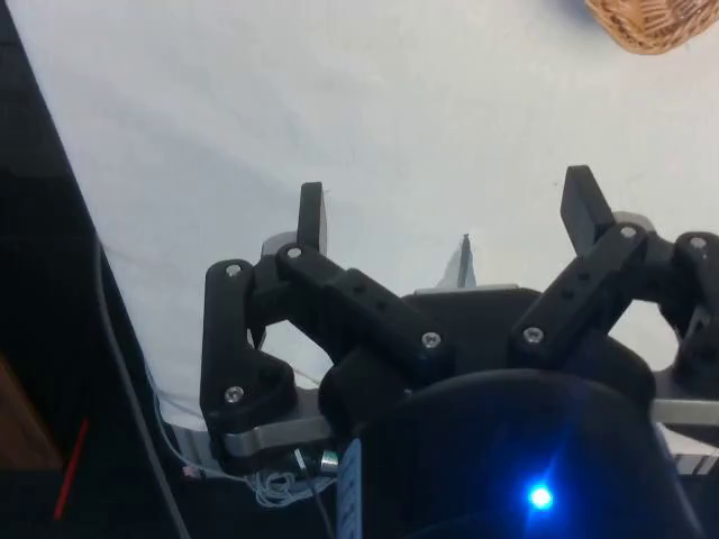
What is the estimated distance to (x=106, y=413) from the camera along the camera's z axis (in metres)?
1.155

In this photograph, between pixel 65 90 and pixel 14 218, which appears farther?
pixel 14 218

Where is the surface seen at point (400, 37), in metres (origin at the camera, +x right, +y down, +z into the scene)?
(0.031, -0.196, 0.551)

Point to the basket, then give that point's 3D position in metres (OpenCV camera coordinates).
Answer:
[654,20], at (0.209, -0.187, 0.492)

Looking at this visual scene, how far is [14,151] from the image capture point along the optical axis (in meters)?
1.288

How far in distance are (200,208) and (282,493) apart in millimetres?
539

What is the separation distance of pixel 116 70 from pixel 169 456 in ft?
2.204

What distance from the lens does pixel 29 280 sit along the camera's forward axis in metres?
1.227

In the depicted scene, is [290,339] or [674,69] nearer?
[674,69]

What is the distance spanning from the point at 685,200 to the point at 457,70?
0.905 feet

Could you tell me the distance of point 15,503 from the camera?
106.6cm

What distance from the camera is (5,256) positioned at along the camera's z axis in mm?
1221

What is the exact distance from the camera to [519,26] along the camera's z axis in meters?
0.545

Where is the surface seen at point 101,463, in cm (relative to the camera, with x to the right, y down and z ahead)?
(-41.7, 29.1, 110.3)

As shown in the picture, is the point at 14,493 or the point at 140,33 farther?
the point at 14,493

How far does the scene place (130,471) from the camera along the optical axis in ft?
3.582

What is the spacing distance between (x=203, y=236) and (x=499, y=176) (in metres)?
0.303

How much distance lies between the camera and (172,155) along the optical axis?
2.076ft
